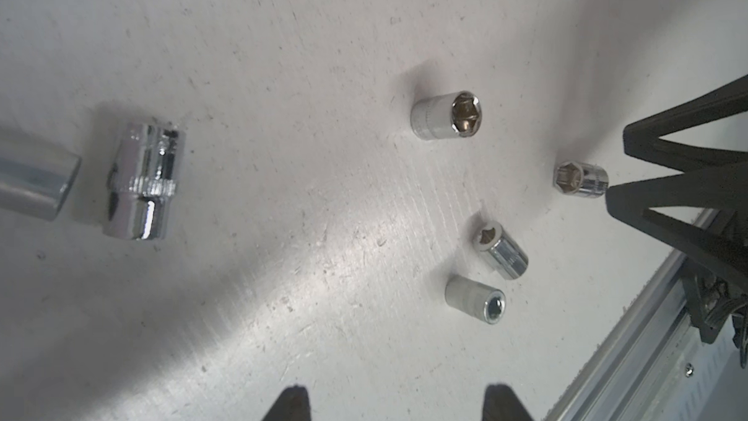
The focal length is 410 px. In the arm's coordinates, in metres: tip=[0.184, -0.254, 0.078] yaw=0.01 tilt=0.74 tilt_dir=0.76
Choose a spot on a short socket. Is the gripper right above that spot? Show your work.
Short socket: at (446, 116)
Where the gripper would land: (275, 312)
Gap right in the image ≈ 0.057 m
Gap up in the image ≈ 0.062 m
Image right, in the arm's axes = (cos(yaw), sin(yaw)) = (cos(0.01), sin(0.01)) = (1.000, 0.010)
Image up, in the arm's axes = (-sin(yaw), cos(yaw)) = (-0.010, 1.000)
Move = gap right × image right + gap up × image up = 0.057 × (1.000, 0.010) + 0.062 × (-0.010, 1.000) = (0.056, 0.063) m
Goal = tip + move = (0.184, -0.254) + (0.056, 0.063) = (0.240, -0.191) m
Length of the move = √(0.056² + 0.063²) = 0.084 m
Lined up (within 0.02 m)? 0.084 ≥ 0.02, so no
